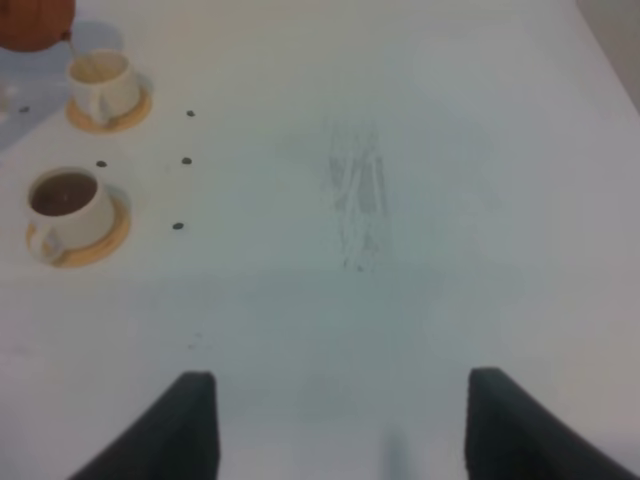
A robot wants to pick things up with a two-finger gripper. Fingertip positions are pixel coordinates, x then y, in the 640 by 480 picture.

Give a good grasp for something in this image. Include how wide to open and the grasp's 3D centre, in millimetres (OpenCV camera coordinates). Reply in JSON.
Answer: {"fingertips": [[21, 241], [126, 200]], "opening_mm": 76, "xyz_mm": [-177, -17, 443]}

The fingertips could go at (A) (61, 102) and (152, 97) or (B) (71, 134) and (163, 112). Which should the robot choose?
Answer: A

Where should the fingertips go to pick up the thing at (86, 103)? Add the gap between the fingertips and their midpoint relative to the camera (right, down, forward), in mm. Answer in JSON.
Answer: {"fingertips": [[64, 108], [152, 87]], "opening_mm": 77, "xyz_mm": [-184, -129, 536]}

